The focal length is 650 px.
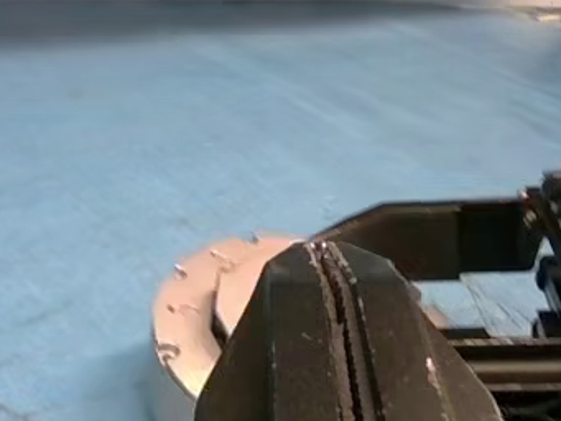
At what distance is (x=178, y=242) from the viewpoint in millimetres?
295

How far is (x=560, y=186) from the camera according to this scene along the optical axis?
0.573 ft

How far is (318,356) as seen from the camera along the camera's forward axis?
0.070 meters

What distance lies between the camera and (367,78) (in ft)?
1.824

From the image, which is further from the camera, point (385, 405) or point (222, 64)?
point (222, 64)

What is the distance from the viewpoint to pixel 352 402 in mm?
67

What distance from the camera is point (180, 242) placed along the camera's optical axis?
29.5cm

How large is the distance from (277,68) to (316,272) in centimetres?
46.9

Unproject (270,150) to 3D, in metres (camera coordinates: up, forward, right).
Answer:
(0.037, 0.401, -0.006)

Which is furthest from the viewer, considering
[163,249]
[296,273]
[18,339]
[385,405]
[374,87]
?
[374,87]

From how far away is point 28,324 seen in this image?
23.6 cm

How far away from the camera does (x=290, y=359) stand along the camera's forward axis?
0.227 ft

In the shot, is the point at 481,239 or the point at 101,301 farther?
the point at 101,301

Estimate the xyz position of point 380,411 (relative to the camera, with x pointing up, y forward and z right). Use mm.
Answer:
(-20, 64, 10)

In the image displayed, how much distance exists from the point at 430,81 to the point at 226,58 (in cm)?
18.3

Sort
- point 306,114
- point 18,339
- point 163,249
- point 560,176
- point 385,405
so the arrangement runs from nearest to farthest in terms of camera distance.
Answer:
1. point 385,405
2. point 560,176
3. point 18,339
4. point 163,249
5. point 306,114

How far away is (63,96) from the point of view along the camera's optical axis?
0.422m

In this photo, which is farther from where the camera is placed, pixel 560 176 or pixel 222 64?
pixel 222 64

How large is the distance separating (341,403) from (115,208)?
264 millimetres

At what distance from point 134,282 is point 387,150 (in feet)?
0.731

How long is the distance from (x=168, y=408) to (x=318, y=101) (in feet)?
1.119

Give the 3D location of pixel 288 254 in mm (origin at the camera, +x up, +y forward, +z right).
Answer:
(-6, 92, 1)
